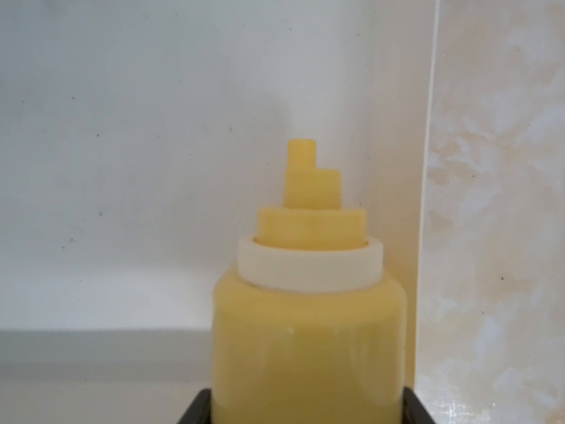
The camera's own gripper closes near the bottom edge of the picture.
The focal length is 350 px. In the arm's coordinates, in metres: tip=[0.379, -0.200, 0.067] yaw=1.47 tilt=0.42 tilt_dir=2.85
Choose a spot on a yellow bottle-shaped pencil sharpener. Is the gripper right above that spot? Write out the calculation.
Yellow bottle-shaped pencil sharpener: pixel (307, 367)
Going straight down, the gripper lands at: (308, 409)
Gap right in the picture ≈ -0.003 m
Gap up in the picture ≈ 0.025 m
Picture right, in the arm's axes = (cos(yaw), sin(yaw)) = (cos(1.47), sin(1.47)) = (0.101, 0.995)
Picture up, in the arm's axes = (-sin(yaw), cos(yaw)) = (-0.995, 0.101)
Move = gap right × picture right + gap up × picture up = -0.003 × (0.101, 0.995) + 0.025 × (-0.995, 0.101) = (-0.025, 0.000) m
New position = tip + move = (0.379, -0.200) + (-0.025, 0.000) = (0.354, -0.200) m
Distance to move = √((-0.025)² + 0.000²) = 0.025 m
Lined up (within 0.02 m)? 0.025 ≥ 0.02, so no
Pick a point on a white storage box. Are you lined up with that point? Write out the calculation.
White storage box: pixel (83, 96)
Going straight down, the gripper lands at: (308, 409)
Gap right in the picture ≈ -0.082 m
Gap up in the picture ≈ 0.090 m
Picture right, in the arm's axes = (cos(yaw), sin(yaw)) = (cos(1.47), sin(1.47)) = (0.101, 0.995)
Picture up, in the arm's axes = (-sin(yaw), cos(yaw)) = (-0.995, 0.101)
Move = gap right × picture right + gap up × picture up = -0.082 × (0.101, 0.995) + 0.090 × (-0.995, 0.101) = (-0.098, -0.073) m
New position = tip + move = (0.379, -0.200) + (-0.098, -0.073) = (0.281, -0.273) m
Distance to move = √((-0.098)² + (-0.073)²) = 0.122 m
Lined up (within 0.02 m)? 0.122 ≥ 0.02, so no
